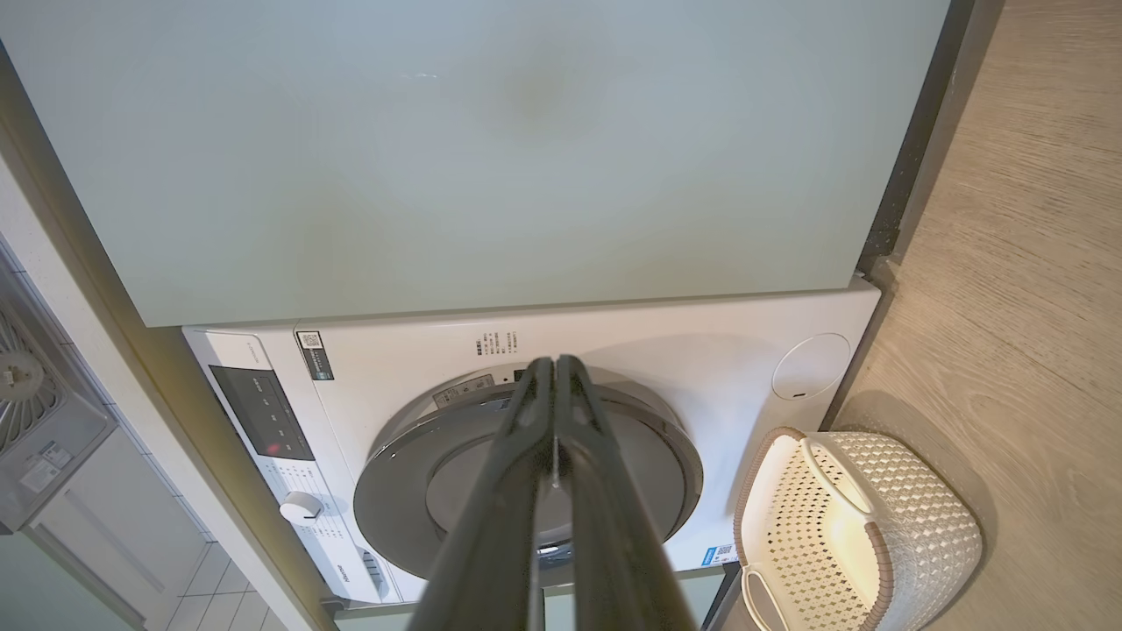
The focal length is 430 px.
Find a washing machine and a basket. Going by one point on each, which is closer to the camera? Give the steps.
Washing machine: at (364, 400), depth ≈ 49.5 cm
Basket: at (901, 550), depth ≈ 38.5 cm
Comparison: 38.5 < 49.5
Closer to the camera: basket
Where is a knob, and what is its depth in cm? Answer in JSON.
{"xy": [301, 506], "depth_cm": 58.1}
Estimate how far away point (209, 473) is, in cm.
50.7
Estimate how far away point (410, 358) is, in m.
0.47
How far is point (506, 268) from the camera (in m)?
0.43
